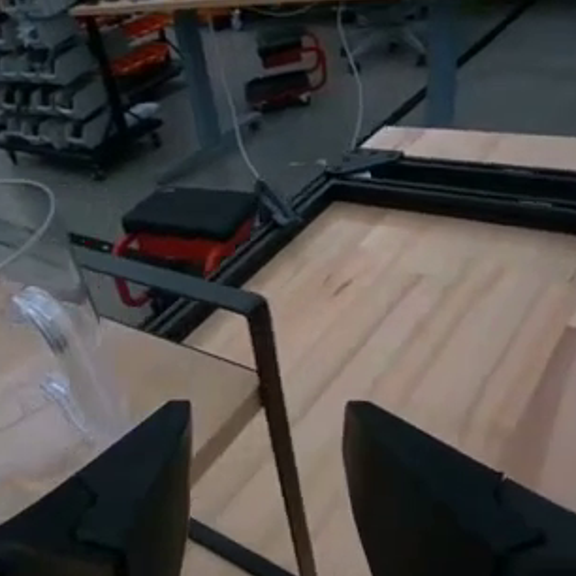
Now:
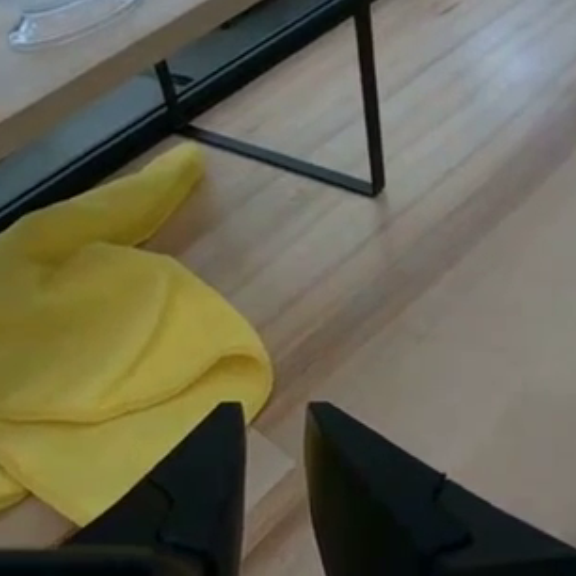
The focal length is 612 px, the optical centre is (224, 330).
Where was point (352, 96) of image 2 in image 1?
[258, 420]
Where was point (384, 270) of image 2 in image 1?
out of view
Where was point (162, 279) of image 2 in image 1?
out of view
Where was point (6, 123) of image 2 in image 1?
out of view
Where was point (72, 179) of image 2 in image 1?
out of view
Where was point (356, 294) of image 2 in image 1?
out of view
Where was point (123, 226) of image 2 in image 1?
out of view
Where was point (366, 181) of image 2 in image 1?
out of view
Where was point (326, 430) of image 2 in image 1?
on the gripper
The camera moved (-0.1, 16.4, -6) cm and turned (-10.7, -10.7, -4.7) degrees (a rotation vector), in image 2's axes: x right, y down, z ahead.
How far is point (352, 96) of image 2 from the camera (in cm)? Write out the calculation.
Match in image 1: (258, 420)
Lens distortion: small
Corrected for the turn = (258, 420) rotated by (10.7, 10.7, 4.7) degrees = (371, 313)
Shift in y = 313 - 96 = 217 px
Pixels from centre = 313 - 330 = -17 px
Depth = (focal length * move down - pixels from centre * move ahead) / shift = (612 * 16.4 - (-17) * (-6)) / 217 = (10036.8 - 102) / 217 = 9934.8 / 217 = 45.8 cm
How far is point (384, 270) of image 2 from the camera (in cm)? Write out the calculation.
Match in image 1: out of view, so can't triangulate
Depth by eye ~ 31.5 cm
